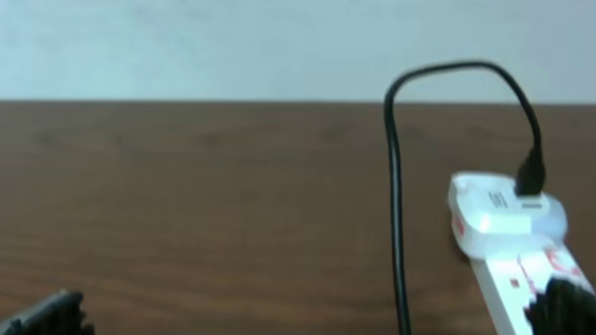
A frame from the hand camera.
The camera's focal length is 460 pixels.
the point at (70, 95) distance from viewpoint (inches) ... 24.1
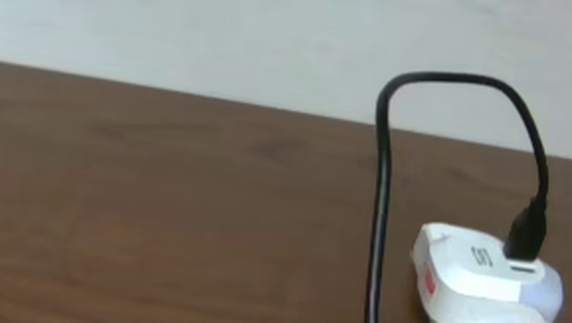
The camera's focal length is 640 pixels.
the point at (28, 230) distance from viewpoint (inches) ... 15.2
